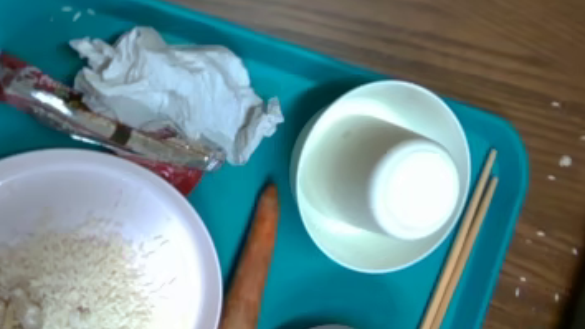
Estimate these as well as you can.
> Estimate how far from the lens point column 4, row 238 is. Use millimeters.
About 306 millimeters
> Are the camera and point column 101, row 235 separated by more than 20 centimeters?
Yes
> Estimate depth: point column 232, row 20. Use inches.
About 13.4 inches
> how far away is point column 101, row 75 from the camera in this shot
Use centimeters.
About 27.8 centimeters
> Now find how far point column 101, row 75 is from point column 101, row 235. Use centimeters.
About 10.4 centimeters
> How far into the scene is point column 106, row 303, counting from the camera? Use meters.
About 0.323 meters
